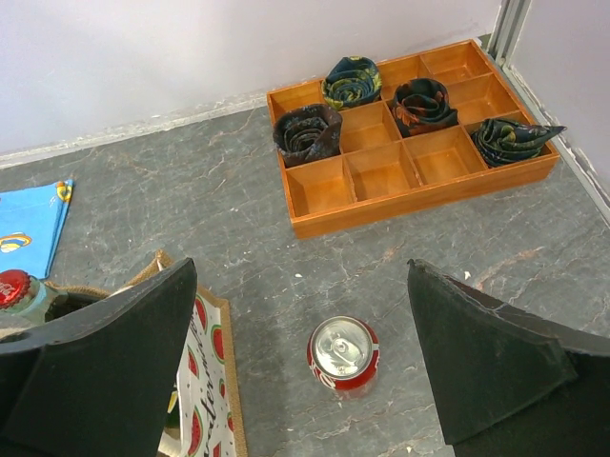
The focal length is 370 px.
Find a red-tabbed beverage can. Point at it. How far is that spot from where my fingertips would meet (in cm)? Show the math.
Where the fingertips would meet: pixel (300, 271), depth: about 14.9 cm
Red-tabbed beverage can: pixel (344, 345), depth: about 31.9 cm
Forward = object depth - fingertip depth = 31.9 - 14.9 = 17.0 cm
Right of the fingertips: about 3.6 cm
Down from the fingertips: about 8.2 cm
Straight-line distance = sqrt(forward^2 + right^2 + down^2) = sqrt(17.0^2 + 3.6^2 + 8.2^2) = 19.2 cm
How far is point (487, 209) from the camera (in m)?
0.49
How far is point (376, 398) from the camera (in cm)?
39.7
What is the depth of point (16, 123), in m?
0.64
